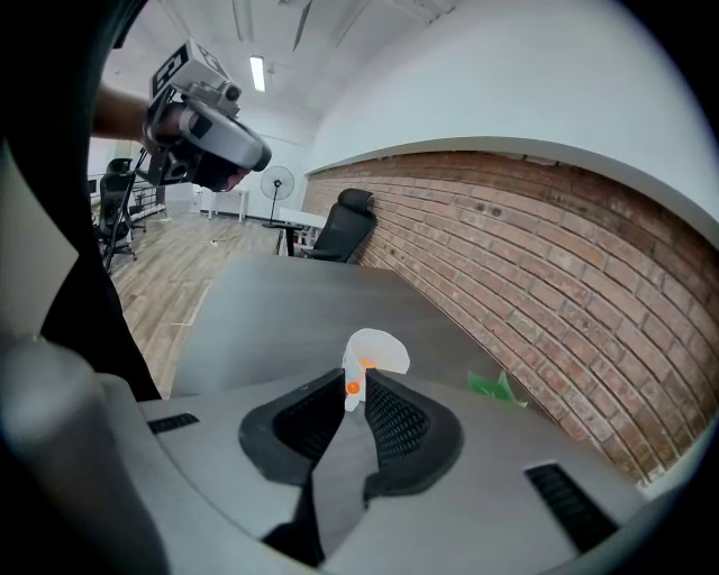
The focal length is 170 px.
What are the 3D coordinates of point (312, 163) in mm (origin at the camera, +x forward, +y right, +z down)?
(2684, -866, -2306)

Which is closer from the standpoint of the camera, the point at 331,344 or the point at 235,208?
the point at 331,344

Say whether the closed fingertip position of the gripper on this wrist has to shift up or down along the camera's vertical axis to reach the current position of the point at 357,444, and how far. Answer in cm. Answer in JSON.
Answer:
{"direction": "down", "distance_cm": 16.6}

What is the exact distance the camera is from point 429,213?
2.470 ft

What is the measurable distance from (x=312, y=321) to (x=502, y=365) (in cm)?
61.4

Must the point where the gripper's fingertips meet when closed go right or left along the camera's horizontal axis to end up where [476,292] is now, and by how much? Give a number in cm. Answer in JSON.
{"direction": "right", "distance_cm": 43.8}

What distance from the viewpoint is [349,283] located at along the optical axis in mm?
622

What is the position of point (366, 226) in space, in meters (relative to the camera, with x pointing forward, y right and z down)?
(1.126, 0.049, -0.421)

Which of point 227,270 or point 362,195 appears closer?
point 227,270

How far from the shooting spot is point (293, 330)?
34.0 cm

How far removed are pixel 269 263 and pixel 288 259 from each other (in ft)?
0.292

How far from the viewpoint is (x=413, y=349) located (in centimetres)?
40.9

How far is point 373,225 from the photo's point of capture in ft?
3.664

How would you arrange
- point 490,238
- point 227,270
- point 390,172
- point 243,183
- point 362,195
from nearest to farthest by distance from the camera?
point 227,270, point 490,238, point 390,172, point 362,195, point 243,183

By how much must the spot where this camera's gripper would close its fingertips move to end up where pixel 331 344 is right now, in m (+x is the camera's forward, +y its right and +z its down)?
(0.237, -0.051, 0.065)

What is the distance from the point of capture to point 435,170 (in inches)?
27.89

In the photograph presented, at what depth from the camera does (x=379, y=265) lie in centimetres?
106.9

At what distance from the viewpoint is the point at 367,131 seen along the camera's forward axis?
1.041 m

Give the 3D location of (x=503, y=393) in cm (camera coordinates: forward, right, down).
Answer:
(15.2, 17.8, 13.1)

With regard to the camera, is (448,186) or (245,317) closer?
(245,317)

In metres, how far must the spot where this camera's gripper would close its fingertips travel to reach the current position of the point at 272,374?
0.208

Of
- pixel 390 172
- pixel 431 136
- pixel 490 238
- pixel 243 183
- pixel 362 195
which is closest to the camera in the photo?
pixel 490 238

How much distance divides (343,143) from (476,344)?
2045 mm

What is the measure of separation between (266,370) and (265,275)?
324 millimetres

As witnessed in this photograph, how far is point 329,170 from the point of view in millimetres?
2179

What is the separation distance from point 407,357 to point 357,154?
4.847 ft

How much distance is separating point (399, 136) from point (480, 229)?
690 millimetres
